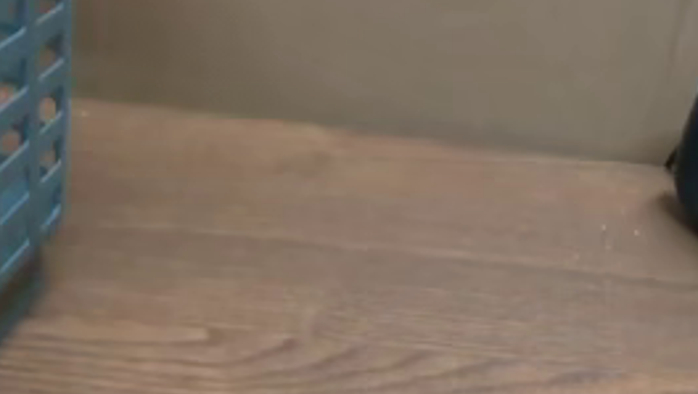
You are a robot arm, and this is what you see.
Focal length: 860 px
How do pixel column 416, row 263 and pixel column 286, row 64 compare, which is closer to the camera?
pixel column 416, row 263
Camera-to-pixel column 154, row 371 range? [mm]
378
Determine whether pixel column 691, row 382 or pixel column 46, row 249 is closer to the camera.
pixel column 691, row 382
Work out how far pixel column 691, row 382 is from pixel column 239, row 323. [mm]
217
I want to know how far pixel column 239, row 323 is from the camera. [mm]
411
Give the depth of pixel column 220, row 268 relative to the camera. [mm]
454
